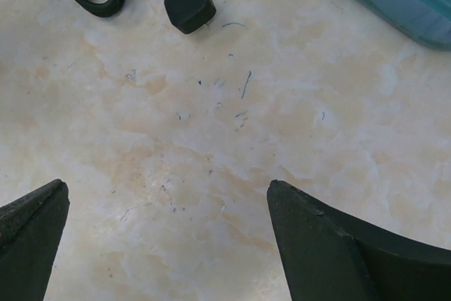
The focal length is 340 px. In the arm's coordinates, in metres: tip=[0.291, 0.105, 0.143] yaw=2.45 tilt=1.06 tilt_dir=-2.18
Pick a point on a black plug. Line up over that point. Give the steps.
Black plug: at (188, 1)
Spot straight below the gripper: (195, 194)
Gap right in the image ~ 0.000 m
Gap up in the image ~ 0.146 m
Image right, in the arm's axes = (cos(yaw), sin(yaw)) = (cos(2.45), sin(2.45)) = (-0.770, 0.638)
Image up, in the arm's axes = (-sin(yaw), cos(yaw)) = (-0.638, -0.770)
Move = gap right * image right + gap up * image up = 0.000 * (-0.770, 0.638) + 0.146 * (-0.638, -0.770) = (-0.093, -0.112) m
Goal = tip + move = (0.291, 0.105) + (-0.093, -0.112) = (0.198, -0.007) m
Length of the move = sqrt((-0.093)**2 + (-0.112)**2) = 0.146 m
Lined up before moving (within 0.02 m)? 0.146 >= 0.02, so no
